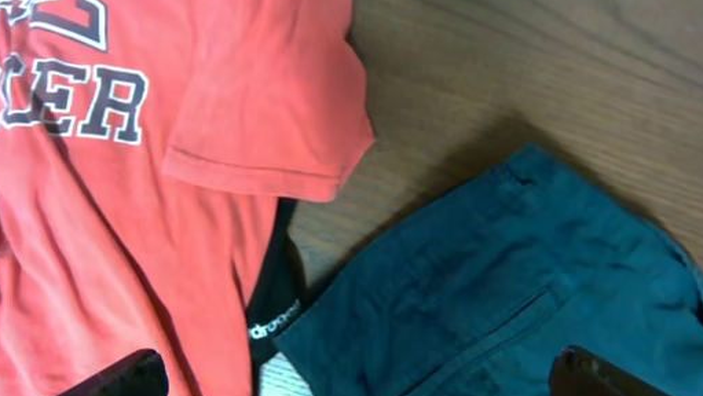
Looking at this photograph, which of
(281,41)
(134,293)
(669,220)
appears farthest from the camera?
(669,220)

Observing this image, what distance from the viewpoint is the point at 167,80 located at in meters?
0.299

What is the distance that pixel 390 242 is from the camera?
301mm

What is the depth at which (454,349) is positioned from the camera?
280mm

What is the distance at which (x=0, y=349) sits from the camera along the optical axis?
0.284 metres

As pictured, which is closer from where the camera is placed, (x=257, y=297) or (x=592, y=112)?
(x=257, y=297)

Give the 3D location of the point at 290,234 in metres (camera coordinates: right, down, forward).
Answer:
(-0.043, 0.026, 0.317)

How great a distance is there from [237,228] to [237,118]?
0.073 m

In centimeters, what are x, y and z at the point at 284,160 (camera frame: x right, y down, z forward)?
(-4.4, -2.5, 29.7)

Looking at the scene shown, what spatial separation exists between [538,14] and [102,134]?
1.033 feet

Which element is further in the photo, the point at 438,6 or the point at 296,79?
the point at 438,6

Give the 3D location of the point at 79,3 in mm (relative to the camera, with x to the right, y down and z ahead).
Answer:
(-174, -124, 291)

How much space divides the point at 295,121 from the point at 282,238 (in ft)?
0.253

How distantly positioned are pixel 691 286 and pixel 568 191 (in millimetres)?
101

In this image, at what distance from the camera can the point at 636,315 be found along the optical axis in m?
0.276

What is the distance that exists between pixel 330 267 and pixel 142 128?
0.510ft

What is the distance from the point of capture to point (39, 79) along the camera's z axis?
0.941 ft

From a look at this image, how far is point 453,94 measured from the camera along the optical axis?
32.7 cm

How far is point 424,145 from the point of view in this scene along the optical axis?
32.4 centimetres

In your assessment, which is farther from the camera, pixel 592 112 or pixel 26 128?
pixel 592 112

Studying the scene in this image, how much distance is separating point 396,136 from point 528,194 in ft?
0.326

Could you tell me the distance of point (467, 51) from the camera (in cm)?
32.9

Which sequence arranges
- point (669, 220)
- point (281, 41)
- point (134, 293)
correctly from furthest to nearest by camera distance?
point (669, 220)
point (281, 41)
point (134, 293)
